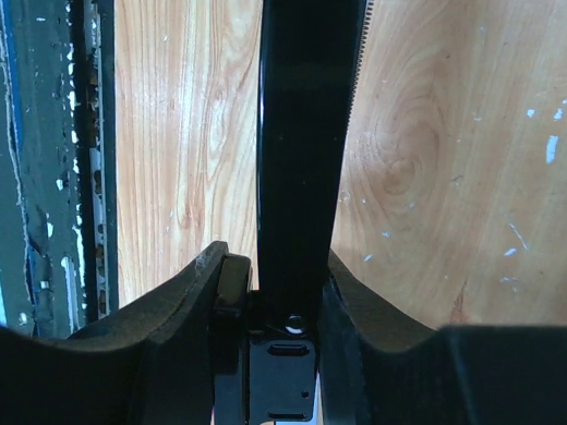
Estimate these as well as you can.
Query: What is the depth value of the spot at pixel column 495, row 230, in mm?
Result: Estimated at 149 mm.
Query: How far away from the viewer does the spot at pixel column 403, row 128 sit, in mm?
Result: Close to 156 mm.
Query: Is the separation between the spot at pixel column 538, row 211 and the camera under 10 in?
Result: Yes.
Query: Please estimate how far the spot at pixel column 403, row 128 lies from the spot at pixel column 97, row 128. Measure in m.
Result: roughly 0.195 m
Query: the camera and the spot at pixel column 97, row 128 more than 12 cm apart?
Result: Yes.
